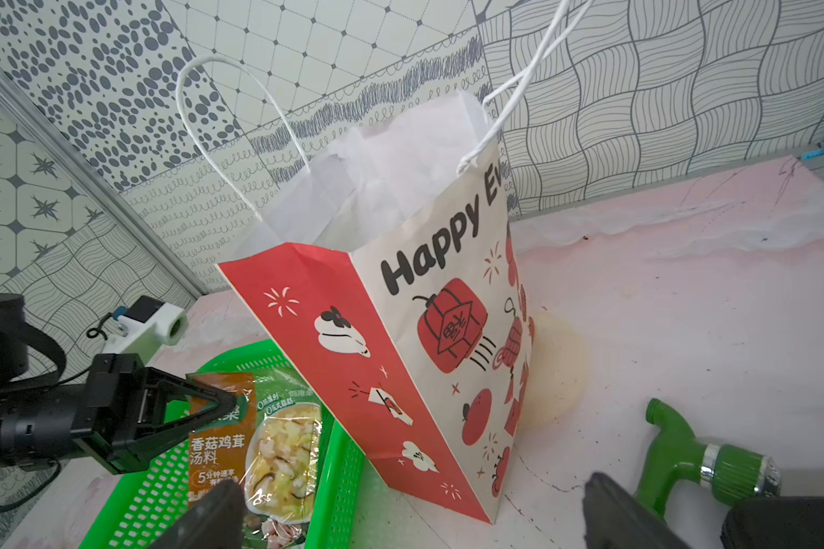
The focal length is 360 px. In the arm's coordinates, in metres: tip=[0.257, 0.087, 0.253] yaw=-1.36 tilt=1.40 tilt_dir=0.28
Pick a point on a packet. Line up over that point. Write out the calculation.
Packet: at (257, 446)
Where the gripper would land: below the image
Error right in the image ≈ -0.209 m
Error up in the image ≈ 0.136 m
Image right, in the arm's axes = (cos(yaw), sin(yaw)) = (cos(-1.36), sin(-1.36)) = (0.209, -0.978)
Image up, in the arm's axes = (-sin(yaw), cos(yaw)) = (0.978, 0.209)
Move = error right * image right + error up * image up = -0.209 * (0.209, -0.978) + 0.136 * (0.978, 0.209) = (0.089, 0.233) m
New position = tip + move = (0.257, 0.087) + (0.089, 0.233) = (0.346, 0.320) m
Distance to move = sqrt(0.089^2 + 0.233^2) = 0.249 m
Lined up to begin with (within 0.02 m)? 0.249 >= 0.02, so no
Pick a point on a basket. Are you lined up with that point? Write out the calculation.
Basket: at (146, 504)
Where the gripper would land: below the image
Error right in the image ≈ -0.369 m
Error up in the image ≈ 0.126 m
Image right, in the arm's axes = (cos(yaw), sin(yaw)) = (cos(-1.36), sin(-1.36)) = (0.209, -0.978)
Image up, in the arm's axes = (-sin(yaw), cos(yaw)) = (0.978, 0.209)
Move = error right * image right + error up * image up = -0.369 * (0.209, -0.978) + 0.126 * (0.978, 0.209) = (0.046, 0.387) m
New position = tip + move = (0.257, 0.087) + (0.046, 0.387) = (0.303, 0.474) m
Distance to move = sqrt(0.046^2 + 0.387^2) = 0.390 m
Lined up (within 0.02 m)? 0.390 >= 0.02, so no
